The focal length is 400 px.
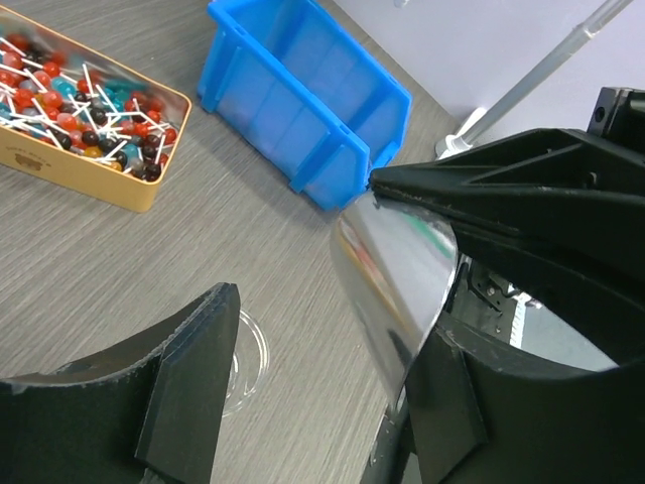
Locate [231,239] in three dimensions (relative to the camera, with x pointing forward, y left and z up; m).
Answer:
(0.396, 0.092, 0.005)

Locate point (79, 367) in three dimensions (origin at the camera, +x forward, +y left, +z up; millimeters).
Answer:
(73, 45, -23)

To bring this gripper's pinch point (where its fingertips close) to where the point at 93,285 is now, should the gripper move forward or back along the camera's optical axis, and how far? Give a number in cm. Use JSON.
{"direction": "forward", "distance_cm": 16.3}

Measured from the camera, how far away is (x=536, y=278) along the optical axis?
129 millimetres

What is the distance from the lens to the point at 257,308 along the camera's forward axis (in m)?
0.379

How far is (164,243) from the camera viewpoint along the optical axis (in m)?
0.359

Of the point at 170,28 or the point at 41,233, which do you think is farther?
the point at 170,28

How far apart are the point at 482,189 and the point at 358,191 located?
0.294 metres

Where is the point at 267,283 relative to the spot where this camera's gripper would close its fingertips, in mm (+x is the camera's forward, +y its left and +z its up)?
(247, 52, -21)

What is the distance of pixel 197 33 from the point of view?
0.498 meters

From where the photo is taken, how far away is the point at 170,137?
15.48 inches

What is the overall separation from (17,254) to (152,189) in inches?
4.28

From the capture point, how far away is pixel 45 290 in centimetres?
29.4

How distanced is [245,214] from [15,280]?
0.667 ft

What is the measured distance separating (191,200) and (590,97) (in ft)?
2.340

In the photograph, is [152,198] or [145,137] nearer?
[152,198]

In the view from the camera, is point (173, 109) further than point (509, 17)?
No

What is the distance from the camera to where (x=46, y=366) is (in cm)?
27.5

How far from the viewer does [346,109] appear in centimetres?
52.5

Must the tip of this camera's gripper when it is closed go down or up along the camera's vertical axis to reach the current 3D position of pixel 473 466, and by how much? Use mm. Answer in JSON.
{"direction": "down", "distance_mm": 25}

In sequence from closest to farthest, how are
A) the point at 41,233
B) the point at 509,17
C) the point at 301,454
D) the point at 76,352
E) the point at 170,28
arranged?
1. the point at 76,352
2. the point at 41,233
3. the point at 301,454
4. the point at 170,28
5. the point at 509,17

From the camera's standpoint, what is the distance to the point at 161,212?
37.1cm

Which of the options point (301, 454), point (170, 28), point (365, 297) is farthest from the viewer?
point (170, 28)

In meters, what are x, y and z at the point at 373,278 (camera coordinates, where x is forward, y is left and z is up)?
(0.129, -0.016, -0.011)

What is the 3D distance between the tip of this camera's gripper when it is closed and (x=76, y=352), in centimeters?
23.4

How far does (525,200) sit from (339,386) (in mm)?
309

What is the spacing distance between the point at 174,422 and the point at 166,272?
0.284m
